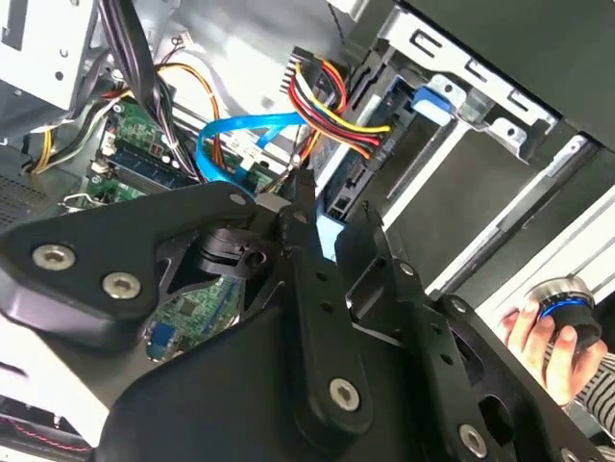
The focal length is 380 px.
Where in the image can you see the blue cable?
[236,124]

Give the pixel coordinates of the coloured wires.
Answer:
(338,126)

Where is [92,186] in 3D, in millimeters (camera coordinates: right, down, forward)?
(-192, -39, 341)

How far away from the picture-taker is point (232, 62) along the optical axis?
0.301 m

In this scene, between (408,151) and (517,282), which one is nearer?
(408,151)

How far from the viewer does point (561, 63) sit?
0.138 m

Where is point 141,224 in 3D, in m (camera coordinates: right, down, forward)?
(-0.035, -0.001, 0.082)

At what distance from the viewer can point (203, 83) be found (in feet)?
0.953

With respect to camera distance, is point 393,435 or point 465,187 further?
point 465,187

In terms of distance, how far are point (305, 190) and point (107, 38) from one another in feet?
0.469

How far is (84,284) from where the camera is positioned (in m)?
0.063

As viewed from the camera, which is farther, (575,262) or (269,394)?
(575,262)

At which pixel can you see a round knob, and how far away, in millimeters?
[566, 309], 391 millimeters

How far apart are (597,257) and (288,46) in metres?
0.377

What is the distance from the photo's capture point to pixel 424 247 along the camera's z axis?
0.267 m

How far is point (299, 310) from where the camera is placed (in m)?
0.076

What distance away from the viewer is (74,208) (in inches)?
12.81

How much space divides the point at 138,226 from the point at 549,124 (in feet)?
0.528

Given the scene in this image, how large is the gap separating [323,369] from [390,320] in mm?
41

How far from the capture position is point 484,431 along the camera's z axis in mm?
69
